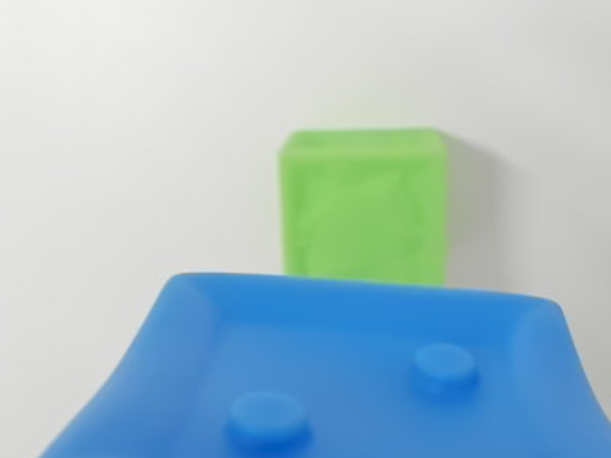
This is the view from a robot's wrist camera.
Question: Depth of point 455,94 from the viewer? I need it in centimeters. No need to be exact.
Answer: About 30cm.

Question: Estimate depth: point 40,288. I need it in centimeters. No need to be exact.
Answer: Roughly 33cm.

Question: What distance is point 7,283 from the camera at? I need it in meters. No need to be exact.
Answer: It's about 0.33m away.

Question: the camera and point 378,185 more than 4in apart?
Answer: yes

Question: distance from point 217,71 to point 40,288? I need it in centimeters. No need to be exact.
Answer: 11cm or so.

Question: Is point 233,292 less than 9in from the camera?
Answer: yes

